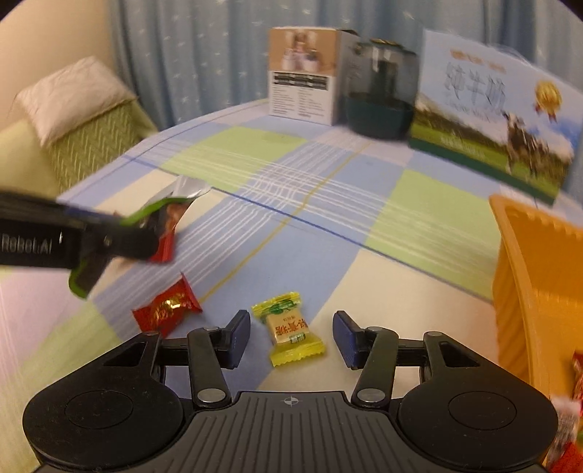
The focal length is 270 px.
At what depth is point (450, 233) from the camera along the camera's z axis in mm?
236

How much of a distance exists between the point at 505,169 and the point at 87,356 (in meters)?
0.54

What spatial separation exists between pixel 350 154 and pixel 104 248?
1.083 feet

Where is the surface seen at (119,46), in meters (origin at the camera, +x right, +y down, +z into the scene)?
(-0.838, -1.008, 0.847)

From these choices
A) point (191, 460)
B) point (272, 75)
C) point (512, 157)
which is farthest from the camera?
point (272, 75)

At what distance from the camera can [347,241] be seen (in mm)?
228

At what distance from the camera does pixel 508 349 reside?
0.403 ft

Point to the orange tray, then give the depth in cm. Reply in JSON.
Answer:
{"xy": [524, 275], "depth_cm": 10.8}

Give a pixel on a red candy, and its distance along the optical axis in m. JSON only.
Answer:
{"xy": [169, 306], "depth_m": 0.163}

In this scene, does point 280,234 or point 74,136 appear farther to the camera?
point 74,136

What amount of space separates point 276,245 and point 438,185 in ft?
0.75

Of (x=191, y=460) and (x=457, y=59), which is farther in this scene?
(x=457, y=59)

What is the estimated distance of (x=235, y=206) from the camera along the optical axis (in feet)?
0.88

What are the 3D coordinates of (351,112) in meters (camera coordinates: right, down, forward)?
(0.101, -0.234, 0.407)

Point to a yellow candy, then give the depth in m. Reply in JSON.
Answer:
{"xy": [289, 327], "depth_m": 0.156}

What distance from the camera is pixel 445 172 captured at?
0.33 meters

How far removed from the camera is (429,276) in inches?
7.78

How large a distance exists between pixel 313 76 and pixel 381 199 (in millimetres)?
290

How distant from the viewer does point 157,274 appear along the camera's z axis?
7.91 inches

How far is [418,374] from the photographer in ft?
0.45
